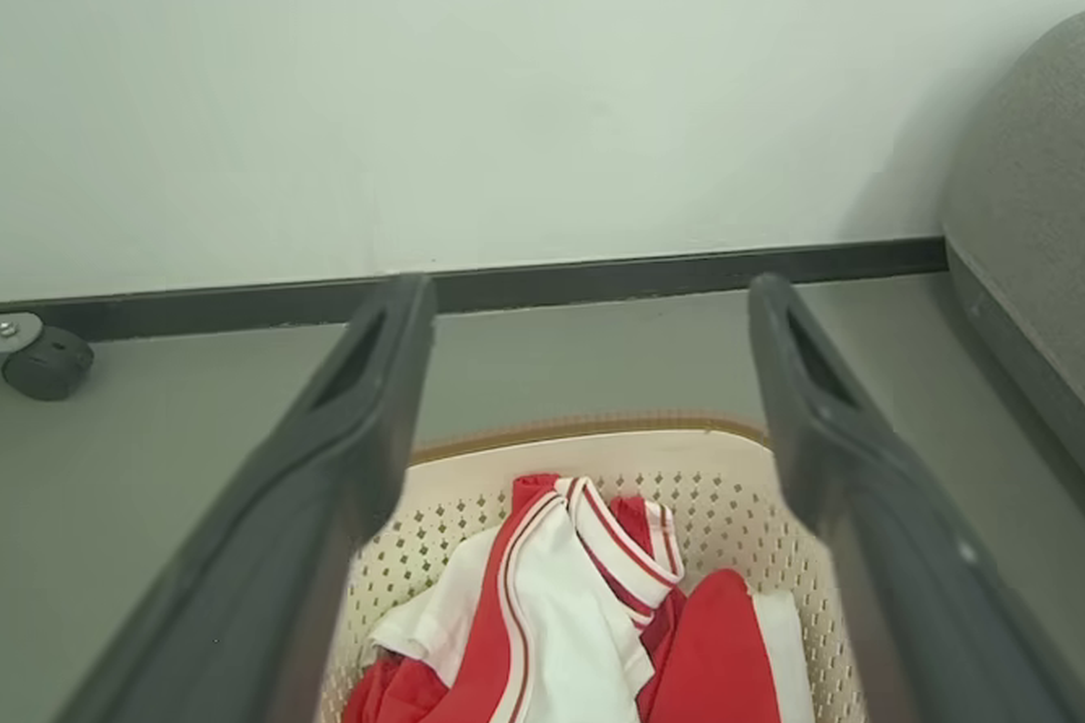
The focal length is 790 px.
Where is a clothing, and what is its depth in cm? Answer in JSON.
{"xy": [577, 694], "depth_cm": 39.4}
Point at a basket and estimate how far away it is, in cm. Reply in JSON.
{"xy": [686, 462], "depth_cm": 49.1}
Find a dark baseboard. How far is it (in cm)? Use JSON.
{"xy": [302, 304], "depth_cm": 70.6}
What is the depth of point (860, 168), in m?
0.73
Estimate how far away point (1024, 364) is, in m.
0.62
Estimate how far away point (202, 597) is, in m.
0.06
